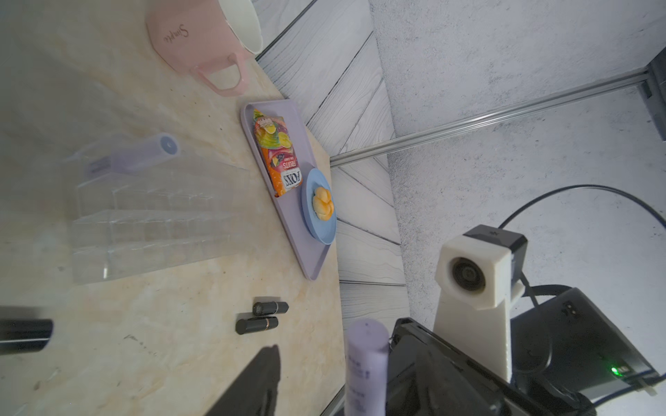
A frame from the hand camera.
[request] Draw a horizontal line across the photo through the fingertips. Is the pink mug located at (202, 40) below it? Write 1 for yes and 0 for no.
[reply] 0
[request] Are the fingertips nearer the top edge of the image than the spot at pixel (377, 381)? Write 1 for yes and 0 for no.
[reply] 1
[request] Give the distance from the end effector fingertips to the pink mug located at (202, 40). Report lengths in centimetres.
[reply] 31.6 centimetres
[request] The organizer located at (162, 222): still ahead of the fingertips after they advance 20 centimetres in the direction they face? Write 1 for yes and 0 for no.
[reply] 0
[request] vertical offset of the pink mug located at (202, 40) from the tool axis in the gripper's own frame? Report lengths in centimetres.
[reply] up by 13.7 centimetres
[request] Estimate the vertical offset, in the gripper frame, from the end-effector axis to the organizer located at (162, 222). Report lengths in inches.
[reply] down by 1.1 inches
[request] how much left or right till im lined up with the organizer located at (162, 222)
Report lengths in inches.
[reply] left by 7.7 inches
